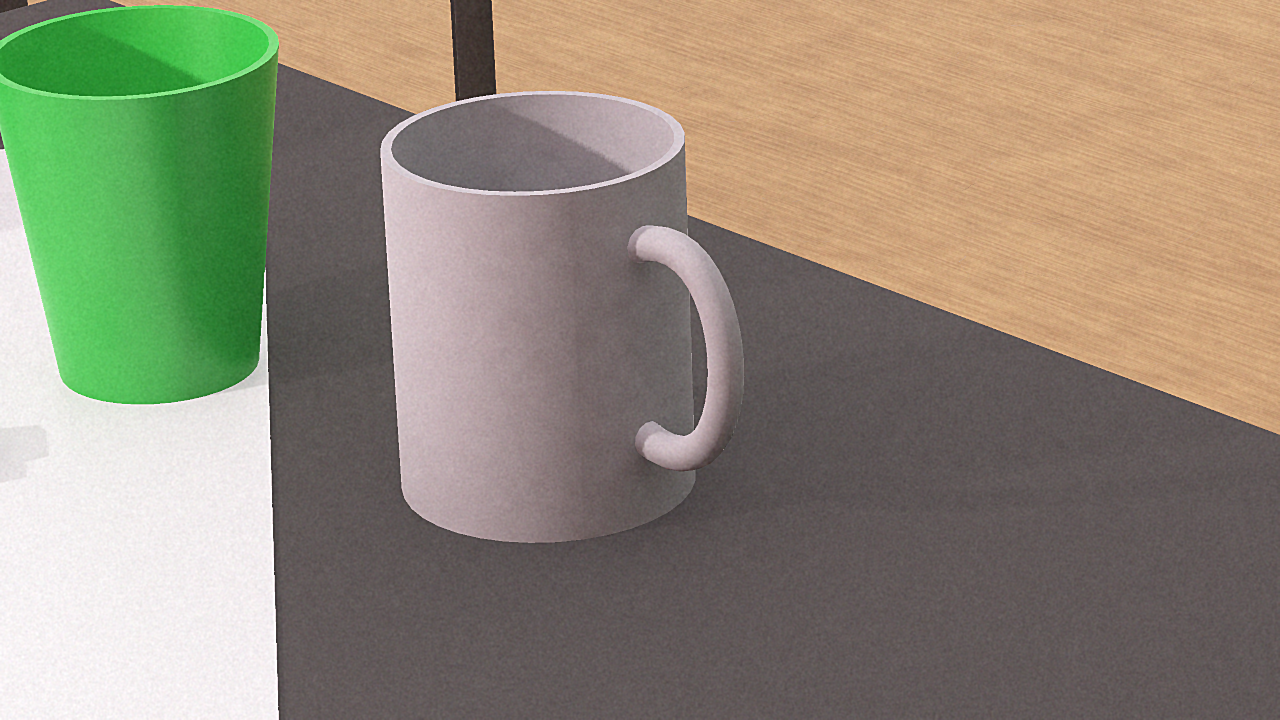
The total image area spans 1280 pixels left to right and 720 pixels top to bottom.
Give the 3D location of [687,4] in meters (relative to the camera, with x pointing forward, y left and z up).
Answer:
(4.292, -0.050, 0.375)

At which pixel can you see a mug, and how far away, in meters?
(550, 316), 1.117 meters

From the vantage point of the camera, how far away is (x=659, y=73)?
409.0 cm

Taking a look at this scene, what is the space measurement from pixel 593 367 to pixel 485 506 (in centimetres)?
5.2

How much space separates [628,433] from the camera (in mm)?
1139

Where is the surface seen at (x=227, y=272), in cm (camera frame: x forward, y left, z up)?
(123.2, 12.5, 2.6)

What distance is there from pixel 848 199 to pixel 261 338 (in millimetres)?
2482

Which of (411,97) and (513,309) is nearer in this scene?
(513,309)

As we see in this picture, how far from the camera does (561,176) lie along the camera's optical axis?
3.899 feet

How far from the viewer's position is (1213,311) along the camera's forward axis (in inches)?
136.58

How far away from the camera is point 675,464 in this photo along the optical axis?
3.715 ft

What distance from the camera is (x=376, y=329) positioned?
129.3cm

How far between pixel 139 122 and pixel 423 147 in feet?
0.29

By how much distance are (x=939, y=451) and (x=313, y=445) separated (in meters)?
0.19

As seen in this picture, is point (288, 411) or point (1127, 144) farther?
point (1127, 144)

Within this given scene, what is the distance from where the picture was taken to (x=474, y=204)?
110.7cm

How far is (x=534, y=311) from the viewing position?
43.96 inches

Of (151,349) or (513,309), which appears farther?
(151,349)
